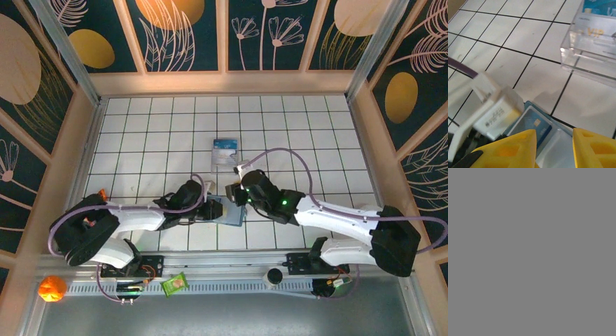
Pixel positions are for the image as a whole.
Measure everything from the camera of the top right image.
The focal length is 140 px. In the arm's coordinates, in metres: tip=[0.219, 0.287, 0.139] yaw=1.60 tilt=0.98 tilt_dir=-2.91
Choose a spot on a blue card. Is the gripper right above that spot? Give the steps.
Blue card: at (539, 127)
Going straight down, the gripper lands at: (579, 147)
Error right in the image ≈ -0.059 m
Error up in the image ≈ 0.032 m
Image right, in the arm's axes = (cos(yaw), sin(yaw)) = (cos(1.60), sin(1.60)) = (-0.029, 1.000)
Image up, in the arm's axes = (-sin(yaw), cos(yaw)) = (-1.000, -0.029)
Move = error right * image right + error up * image up = -0.059 * (-0.029, 1.000) + 0.032 * (-1.000, -0.029) = (-0.030, -0.060) m
Goal = tip + move = (0.219, 0.287) + (-0.030, -0.060) = (0.189, 0.227) m
Length of the move = sqrt((-0.030)^2 + (-0.060)^2) = 0.067 m
Lined up (within 0.02 m)? 0.067 >= 0.02, so no
